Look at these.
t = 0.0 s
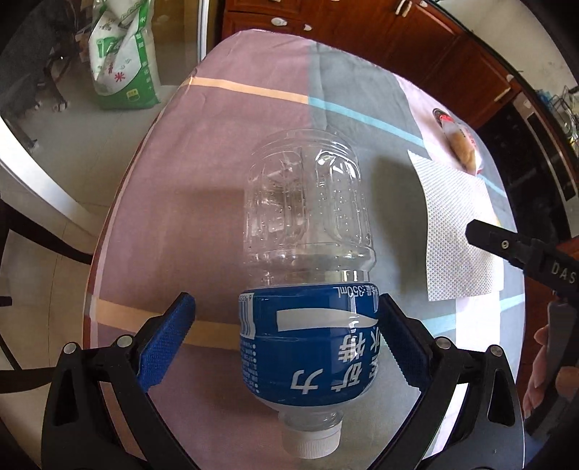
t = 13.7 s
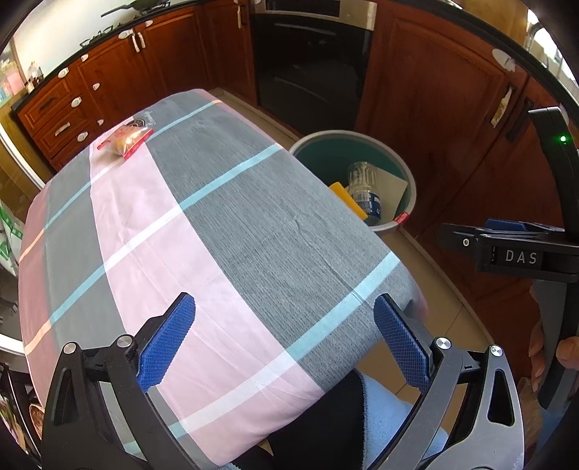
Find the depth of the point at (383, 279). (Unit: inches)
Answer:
The range from the camera to the point at (383, 279) is 8 in.
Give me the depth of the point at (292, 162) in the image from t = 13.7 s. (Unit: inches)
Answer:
The estimated depth of the point at (292, 162) in the image from t = 13.7 s from the camera is 11 in.
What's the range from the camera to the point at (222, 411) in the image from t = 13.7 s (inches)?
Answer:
Seen from the camera, the point at (222, 411) in the image from t = 13.7 s lies at a depth of 6 in.
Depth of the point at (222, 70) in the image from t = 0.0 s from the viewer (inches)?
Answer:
The point at (222, 70) in the image from t = 0.0 s is at a depth of 7 in.
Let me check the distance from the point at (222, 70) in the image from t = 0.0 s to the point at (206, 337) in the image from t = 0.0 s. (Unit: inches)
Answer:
The straight-line distance between the point at (222, 70) in the image from t = 0.0 s and the point at (206, 337) in the image from t = 0.0 s is 10 in.
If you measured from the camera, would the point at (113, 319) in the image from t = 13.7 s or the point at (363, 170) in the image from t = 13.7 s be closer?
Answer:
Measured from the camera, the closer of the point at (113, 319) in the image from t = 13.7 s and the point at (363, 170) in the image from t = 13.7 s is the point at (113, 319) in the image from t = 13.7 s.
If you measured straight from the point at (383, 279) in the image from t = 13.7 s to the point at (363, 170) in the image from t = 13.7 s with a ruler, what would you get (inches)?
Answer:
The distance separating the point at (383, 279) in the image from t = 13.7 s and the point at (363, 170) in the image from t = 13.7 s is roughly 10 in.
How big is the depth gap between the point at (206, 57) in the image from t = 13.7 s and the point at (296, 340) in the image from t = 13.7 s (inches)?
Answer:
Along the optical axis, the point at (206, 57) in the image from t = 13.7 s lies beyond the point at (296, 340) in the image from t = 13.7 s by 32 in.
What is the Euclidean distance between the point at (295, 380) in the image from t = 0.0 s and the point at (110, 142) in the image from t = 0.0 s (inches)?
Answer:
Measured in 3D, the distance from the point at (295, 380) in the image from t = 0.0 s to the point at (110, 142) in the image from t = 0.0 s is 39 in.
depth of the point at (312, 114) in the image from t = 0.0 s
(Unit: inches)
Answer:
The point at (312, 114) in the image from t = 0.0 s appears at a camera distance of 7 in.
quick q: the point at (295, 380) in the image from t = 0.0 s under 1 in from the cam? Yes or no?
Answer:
No.
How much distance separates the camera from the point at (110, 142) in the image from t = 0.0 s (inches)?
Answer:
Relative to the camera, the point at (110, 142) in the image from t = 0.0 s sits at a depth of 25 in.
